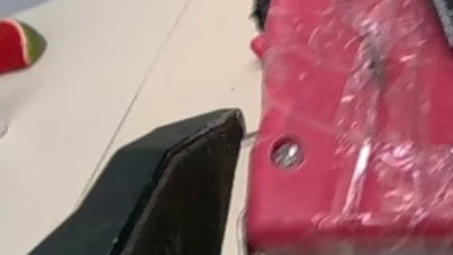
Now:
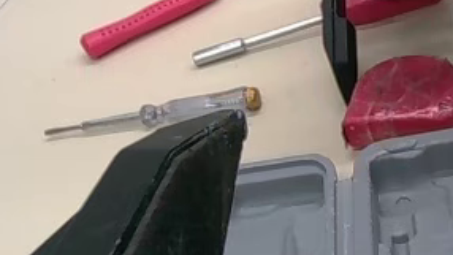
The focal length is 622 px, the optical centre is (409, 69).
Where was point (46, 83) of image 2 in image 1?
[227, 93]
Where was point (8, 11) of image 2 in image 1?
[178, 35]
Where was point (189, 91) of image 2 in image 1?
hidden
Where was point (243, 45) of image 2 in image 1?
hidden
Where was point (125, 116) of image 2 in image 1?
hidden
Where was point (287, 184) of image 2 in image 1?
out of view
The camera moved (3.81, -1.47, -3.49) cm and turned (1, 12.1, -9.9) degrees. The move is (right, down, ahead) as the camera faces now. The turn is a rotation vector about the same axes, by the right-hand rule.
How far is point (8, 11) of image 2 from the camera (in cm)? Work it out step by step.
Match in image 1: (178, 35)
Lens distortion: too large to triangulate
Depth by eye ≈ 51.6 cm
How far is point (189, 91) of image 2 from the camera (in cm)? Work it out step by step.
Match in image 1: hidden, so can't triangulate
Depth by eye ≈ 38.5 cm
